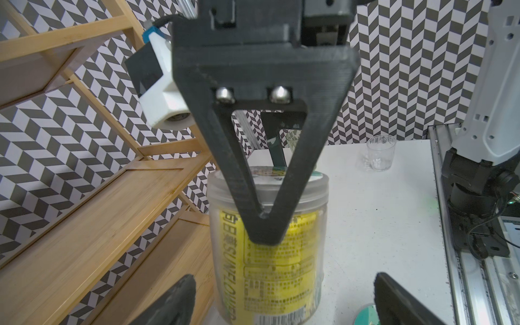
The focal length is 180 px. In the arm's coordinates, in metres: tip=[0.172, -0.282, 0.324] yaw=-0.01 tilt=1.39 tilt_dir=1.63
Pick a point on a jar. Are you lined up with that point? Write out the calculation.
Jar: at (280, 262)
Going straight down, the gripper lands at: (275, 276)
Error right in the picture ~ 0.005 m
Error up in the picture ~ 0.004 m
Picture right, in the arm's axes = (cos(yaw), sin(yaw)) = (cos(-0.01), sin(-0.01)) = (1.000, -0.010)
Picture up, in the arm's axes = (-sin(yaw), cos(yaw)) = (0.010, 1.000)
Move = error right * picture right + error up * picture up = 0.005 * (1.000, -0.010) + 0.004 * (0.010, 1.000) = (0.005, 0.004) m
Goal = tip + move = (0.172, -0.282) + (0.005, 0.004) = (0.177, -0.278) m
Distance to move = sqrt(0.005**2 + 0.004**2) = 0.006 m
Lined up (within 0.02 m)? 0.006 < 0.02, so yes
